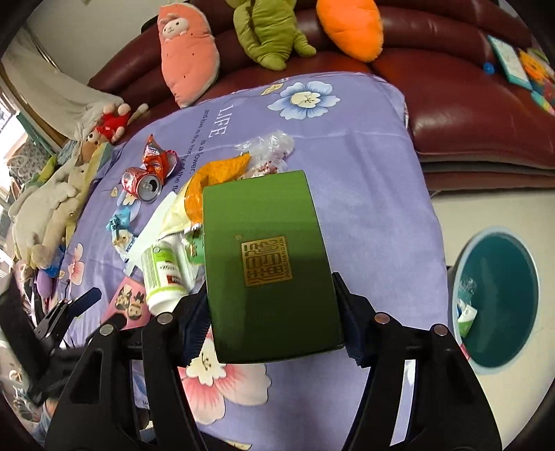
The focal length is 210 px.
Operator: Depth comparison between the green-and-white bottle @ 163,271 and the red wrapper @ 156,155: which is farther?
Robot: the red wrapper
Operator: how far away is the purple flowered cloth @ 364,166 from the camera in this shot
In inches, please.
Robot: 10.0 inches
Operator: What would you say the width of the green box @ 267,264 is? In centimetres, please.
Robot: 5.9 centimetres
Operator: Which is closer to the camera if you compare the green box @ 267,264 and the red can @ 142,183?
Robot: the green box
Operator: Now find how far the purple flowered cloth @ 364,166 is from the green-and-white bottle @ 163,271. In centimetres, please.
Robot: 28.1 centimetres
